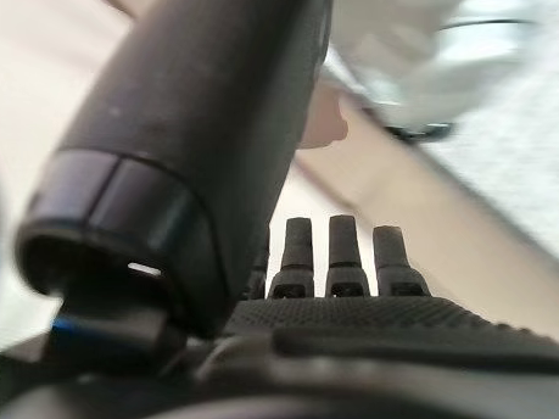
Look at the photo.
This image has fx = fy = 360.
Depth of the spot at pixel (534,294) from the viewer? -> 31.2 cm
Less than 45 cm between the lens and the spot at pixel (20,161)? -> Yes
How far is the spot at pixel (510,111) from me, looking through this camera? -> 48.0 cm
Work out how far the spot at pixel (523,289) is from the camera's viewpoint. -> 31.3 cm
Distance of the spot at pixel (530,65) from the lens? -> 47.0 cm
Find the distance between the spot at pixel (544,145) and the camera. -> 47.0 cm
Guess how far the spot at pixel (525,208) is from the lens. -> 48.2 cm
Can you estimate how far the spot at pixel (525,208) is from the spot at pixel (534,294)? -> 21.4 cm
